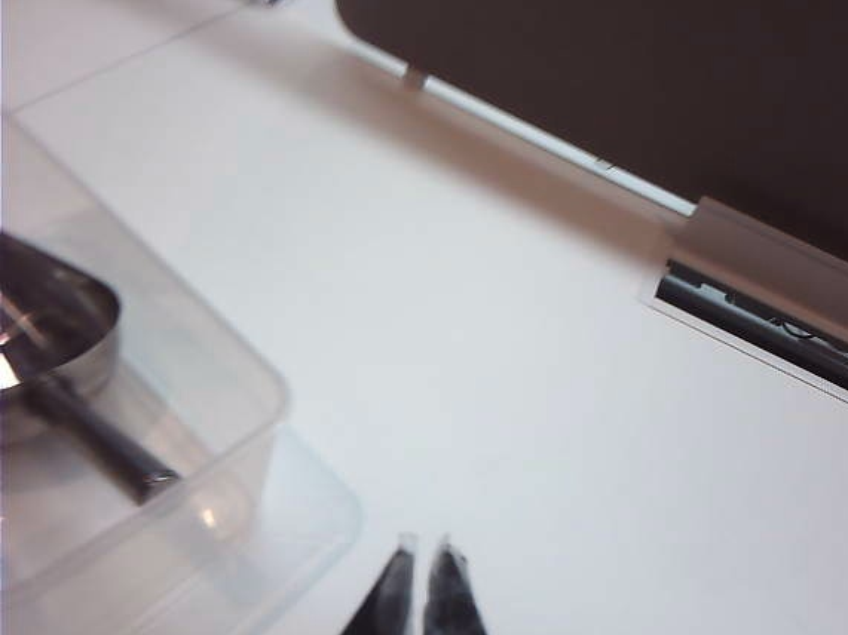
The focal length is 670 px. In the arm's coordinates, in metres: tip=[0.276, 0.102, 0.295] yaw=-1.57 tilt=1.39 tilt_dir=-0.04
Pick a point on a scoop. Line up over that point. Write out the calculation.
Scoop: pixel (60, 343)
Spot straight below the gripper: below the image
Error right in the image ≈ -0.178 m
Error up in the image ≈ 0.199 m
Image right, in the arm's axes = (cos(yaw), sin(yaw)) = (cos(-1.57), sin(-1.57)) = (0.001, -1.000)
Image up, in the arm's axes = (-sin(yaw), cos(yaw)) = (1.000, 0.001)
Move = error right * image right + error up * image up = -0.178 * (0.001, -1.000) + 0.199 * (1.000, 0.001) = (0.199, 0.178) m
New position = tip + move = (0.276, 0.102) + (0.199, 0.178) = (0.475, 0.280) m
Length of the move = sqrt(0.199^2 + 0.178^2) = 0.267 m
Already lined up (within 0.02 m)? 0.267 >= 0.02, so no
